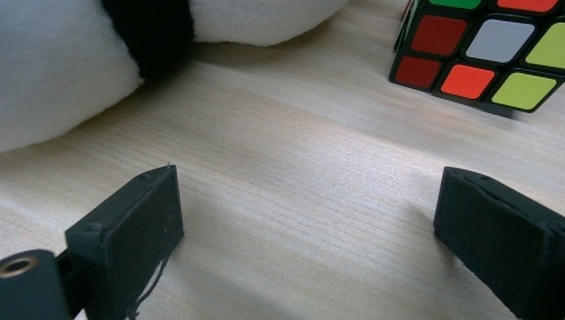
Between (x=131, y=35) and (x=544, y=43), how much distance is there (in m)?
0.127

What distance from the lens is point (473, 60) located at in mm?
105

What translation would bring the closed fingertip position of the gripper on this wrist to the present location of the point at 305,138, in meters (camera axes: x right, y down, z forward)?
(0.001, -0.015, 0.004)

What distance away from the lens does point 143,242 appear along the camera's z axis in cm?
6.6

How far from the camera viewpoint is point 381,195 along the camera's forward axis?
104 millimetres

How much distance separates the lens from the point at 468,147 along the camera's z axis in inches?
4.47

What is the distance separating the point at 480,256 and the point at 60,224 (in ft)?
0.424

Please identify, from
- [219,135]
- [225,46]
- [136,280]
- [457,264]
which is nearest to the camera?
[136,280]

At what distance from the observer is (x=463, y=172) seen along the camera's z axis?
0.263 feet

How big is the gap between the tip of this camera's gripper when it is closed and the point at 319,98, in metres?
0.036

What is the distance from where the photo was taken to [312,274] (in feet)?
0.302

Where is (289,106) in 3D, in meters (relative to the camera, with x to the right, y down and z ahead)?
(0.003, -0.023, 0.124)

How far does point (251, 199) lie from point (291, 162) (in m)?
0.021

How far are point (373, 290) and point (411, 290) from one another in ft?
0.038

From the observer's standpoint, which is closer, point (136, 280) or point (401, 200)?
point (136, 280)

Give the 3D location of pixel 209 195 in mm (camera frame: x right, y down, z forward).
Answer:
(-26, 13, 105)

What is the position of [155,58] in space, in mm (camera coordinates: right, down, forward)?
(-43, -34, 97)

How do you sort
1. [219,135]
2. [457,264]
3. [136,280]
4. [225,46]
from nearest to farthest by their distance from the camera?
[136,280]
[457,264]
[219,135]
[225,46]

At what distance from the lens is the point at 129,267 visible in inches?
2.41

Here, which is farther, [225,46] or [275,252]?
[225,46]

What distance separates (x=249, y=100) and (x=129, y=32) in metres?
0.054

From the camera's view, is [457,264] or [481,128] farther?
[481,128]

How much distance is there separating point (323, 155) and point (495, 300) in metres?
0.071

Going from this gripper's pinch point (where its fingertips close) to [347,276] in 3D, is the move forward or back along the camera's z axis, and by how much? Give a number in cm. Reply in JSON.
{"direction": "back", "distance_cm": 2.1}

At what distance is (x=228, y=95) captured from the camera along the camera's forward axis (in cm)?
12.7

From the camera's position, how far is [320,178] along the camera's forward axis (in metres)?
0.108

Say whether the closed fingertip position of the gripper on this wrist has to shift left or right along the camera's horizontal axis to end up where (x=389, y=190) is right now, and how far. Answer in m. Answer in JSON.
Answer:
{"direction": "right", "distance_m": 0.030}
